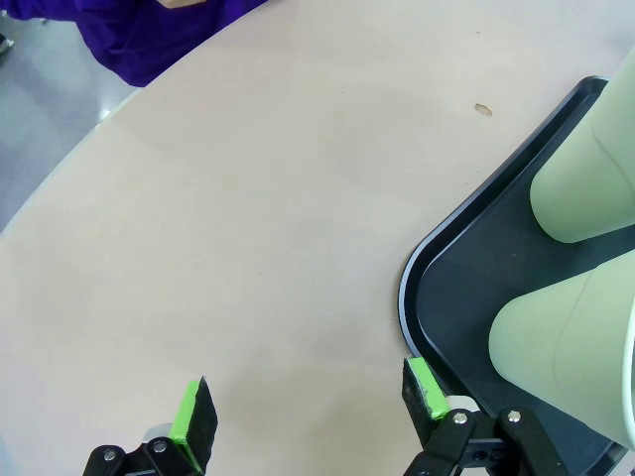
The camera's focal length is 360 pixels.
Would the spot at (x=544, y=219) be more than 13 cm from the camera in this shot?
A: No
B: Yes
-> B: Yes
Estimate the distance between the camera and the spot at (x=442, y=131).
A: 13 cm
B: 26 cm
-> B: 26 cm
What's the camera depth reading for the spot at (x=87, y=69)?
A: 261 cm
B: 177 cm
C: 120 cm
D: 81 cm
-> C: 120 cm
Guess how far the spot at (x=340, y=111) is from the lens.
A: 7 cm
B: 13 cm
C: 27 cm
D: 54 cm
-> C: 27 cm
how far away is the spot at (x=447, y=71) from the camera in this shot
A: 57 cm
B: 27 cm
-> B: 27 cm
